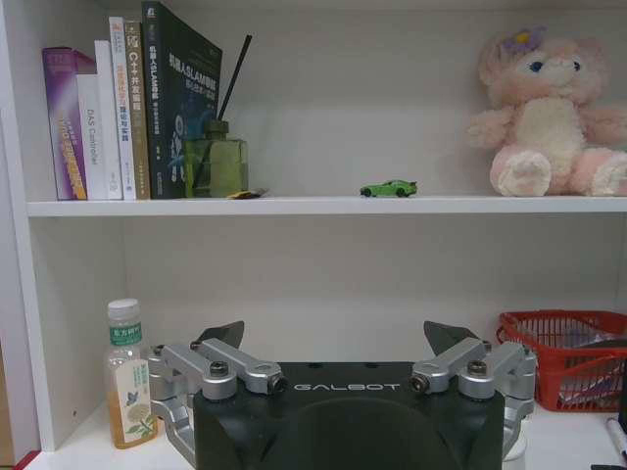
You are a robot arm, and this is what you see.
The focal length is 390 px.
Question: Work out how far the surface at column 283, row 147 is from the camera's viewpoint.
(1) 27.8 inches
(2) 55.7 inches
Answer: 1

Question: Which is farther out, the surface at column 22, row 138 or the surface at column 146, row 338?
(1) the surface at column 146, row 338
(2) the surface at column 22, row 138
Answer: 1

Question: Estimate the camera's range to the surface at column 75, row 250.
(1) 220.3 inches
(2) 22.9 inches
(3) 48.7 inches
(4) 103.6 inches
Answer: 2

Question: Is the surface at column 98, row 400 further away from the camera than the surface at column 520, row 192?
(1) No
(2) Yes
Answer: 2

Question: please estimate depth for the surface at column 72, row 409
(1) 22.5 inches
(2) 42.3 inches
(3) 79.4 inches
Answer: 1

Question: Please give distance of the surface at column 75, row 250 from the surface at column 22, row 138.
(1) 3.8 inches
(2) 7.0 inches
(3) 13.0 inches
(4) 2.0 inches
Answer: 2

